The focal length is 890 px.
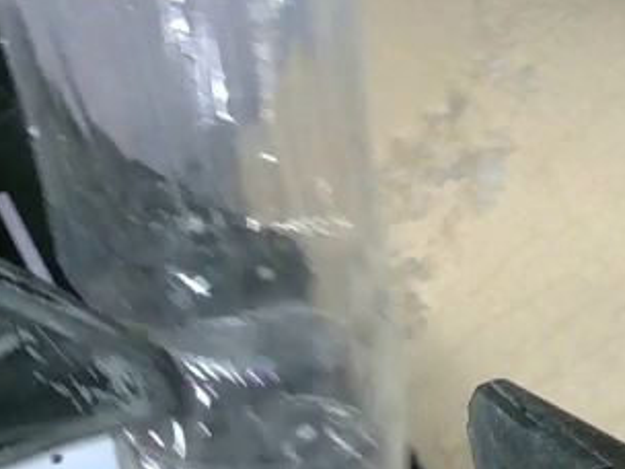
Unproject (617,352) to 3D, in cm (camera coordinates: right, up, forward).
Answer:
(14.0, -5.6, 42.7)

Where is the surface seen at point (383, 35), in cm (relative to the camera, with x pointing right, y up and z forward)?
(4.4, 12.8, 59.7)

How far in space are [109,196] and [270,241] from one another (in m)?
0.031

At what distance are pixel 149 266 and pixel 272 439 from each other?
0.041m

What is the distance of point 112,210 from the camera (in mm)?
158

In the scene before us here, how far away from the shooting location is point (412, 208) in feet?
1.814

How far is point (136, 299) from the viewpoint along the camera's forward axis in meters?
0.163

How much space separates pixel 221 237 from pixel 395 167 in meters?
0.414

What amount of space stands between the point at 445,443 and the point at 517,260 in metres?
0.112

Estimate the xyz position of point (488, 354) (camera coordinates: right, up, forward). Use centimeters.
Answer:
(9.3, -6.6, 48.9)

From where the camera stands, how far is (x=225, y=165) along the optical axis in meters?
0.160

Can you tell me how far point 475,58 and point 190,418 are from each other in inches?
15.81

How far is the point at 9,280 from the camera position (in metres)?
0.165

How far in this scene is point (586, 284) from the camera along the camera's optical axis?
446 millimetres

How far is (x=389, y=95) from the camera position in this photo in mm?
584

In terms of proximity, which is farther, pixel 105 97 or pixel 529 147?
pixel 529 147

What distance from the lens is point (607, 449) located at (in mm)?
111

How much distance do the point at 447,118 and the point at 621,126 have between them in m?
0.118

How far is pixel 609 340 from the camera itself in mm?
432
